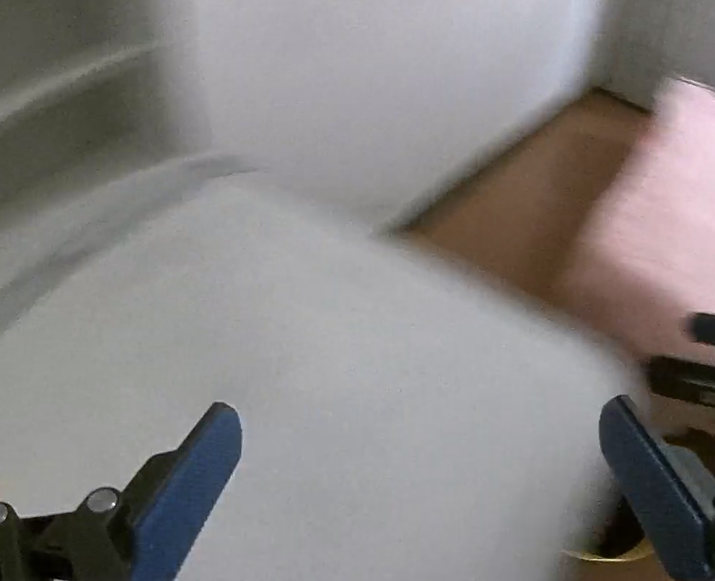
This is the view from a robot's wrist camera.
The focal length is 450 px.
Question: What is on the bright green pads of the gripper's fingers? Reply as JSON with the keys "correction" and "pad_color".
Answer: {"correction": "The pads on the gripper's fingers are not bright green, and nothing is seen on them.", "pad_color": "dark blue"}

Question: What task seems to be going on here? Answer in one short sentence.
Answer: The gripper seems to be moving over a pale surface with nothing held in its fingers, but the exact task is unclear.

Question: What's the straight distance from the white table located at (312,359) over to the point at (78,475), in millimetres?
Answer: About 161 mm, straight-line.

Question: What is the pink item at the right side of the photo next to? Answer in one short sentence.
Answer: The pink item is next to the large pale surface, with a brown area behind it.

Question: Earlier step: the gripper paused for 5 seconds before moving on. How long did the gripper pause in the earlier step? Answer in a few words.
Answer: 5 seconds

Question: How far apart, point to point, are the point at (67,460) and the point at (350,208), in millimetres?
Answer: Looks like 951 mm.

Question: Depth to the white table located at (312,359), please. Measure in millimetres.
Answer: Close to 259 mm.

